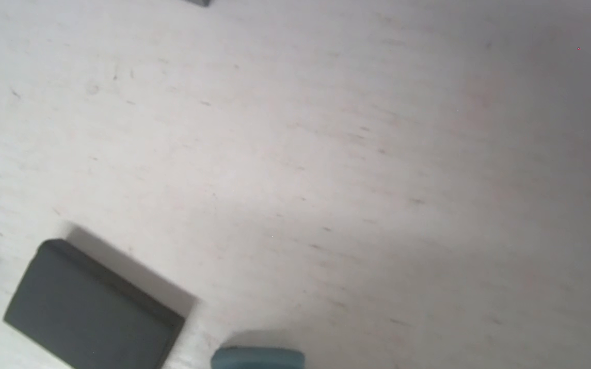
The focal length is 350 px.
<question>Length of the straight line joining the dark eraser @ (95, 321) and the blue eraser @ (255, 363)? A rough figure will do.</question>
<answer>About 4 cm apart.</answer>
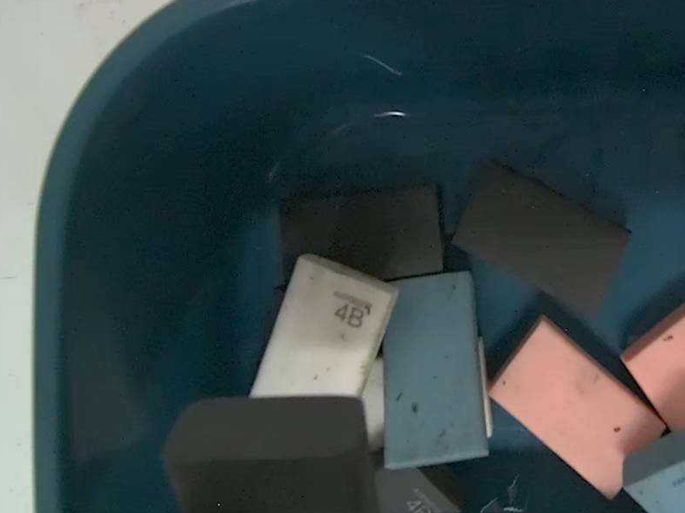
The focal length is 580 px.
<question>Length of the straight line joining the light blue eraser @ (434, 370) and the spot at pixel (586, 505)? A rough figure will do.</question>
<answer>About 6 cm apart.</answer>
